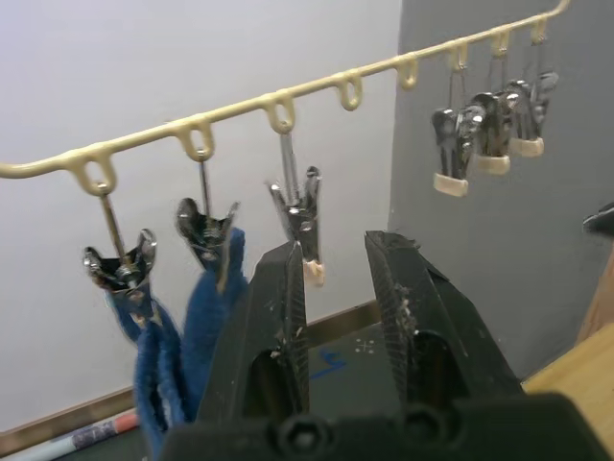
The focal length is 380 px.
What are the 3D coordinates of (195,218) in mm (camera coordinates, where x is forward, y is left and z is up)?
(134, 40, 4)

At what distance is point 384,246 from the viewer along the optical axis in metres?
0.089

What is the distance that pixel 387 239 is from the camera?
0.093 m

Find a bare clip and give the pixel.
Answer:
(302, 215)

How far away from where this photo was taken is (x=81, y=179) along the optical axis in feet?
0.442

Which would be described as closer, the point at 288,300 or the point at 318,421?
the point at 318,421

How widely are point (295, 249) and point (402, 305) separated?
0.108 feet

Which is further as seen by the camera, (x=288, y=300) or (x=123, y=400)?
(x=123, y=400)

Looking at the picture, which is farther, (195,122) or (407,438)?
(195,122)

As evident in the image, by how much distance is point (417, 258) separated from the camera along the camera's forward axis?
82mm

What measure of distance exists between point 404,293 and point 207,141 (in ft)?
0.383

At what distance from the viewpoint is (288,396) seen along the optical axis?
6.7 centimetres

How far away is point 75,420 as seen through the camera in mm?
940

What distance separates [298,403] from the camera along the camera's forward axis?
69 mm

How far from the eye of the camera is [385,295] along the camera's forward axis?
78mm

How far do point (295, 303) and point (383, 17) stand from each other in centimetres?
98.1

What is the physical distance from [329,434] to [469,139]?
0.205 meters

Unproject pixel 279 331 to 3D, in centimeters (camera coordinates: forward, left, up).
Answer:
(6.9, 0.5, -1.9)
